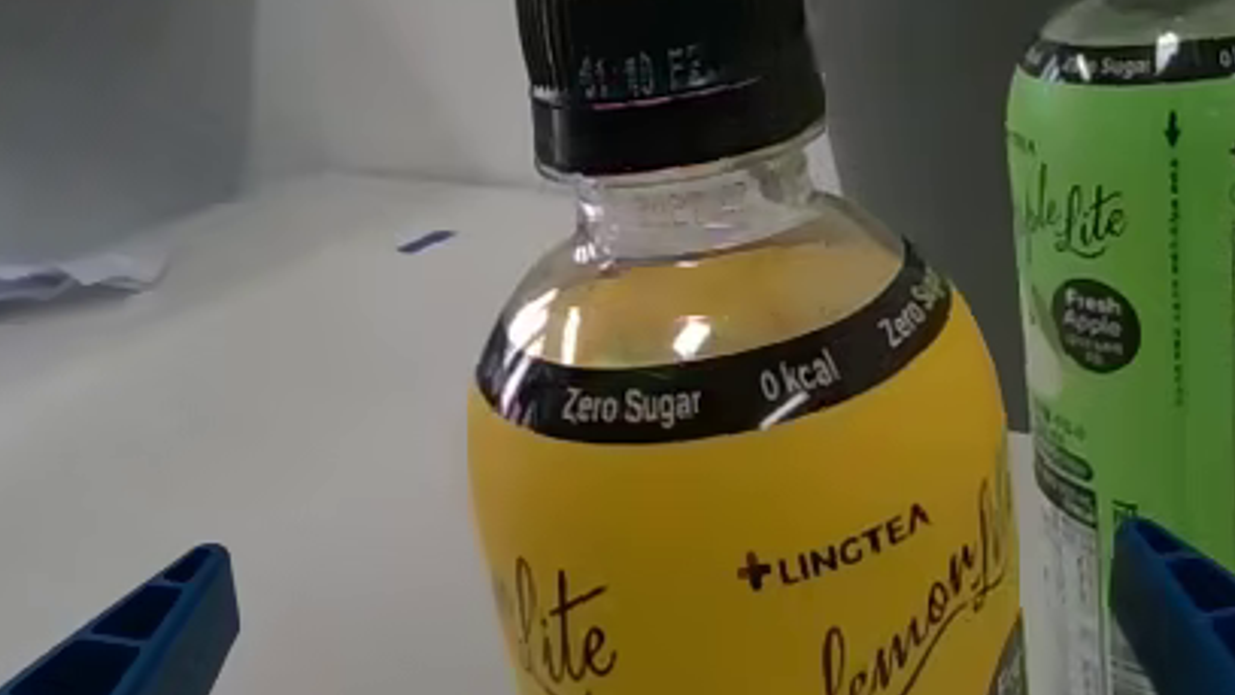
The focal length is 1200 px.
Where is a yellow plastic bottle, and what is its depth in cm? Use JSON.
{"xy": [766, 614], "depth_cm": 11.3}
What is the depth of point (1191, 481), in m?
0.23
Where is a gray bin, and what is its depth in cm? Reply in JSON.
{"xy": [954, 7], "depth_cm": 37.0}
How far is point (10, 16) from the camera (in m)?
1.02
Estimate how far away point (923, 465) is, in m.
0.12
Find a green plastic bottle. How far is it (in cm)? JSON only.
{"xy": [1184, 295], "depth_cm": 21.3}
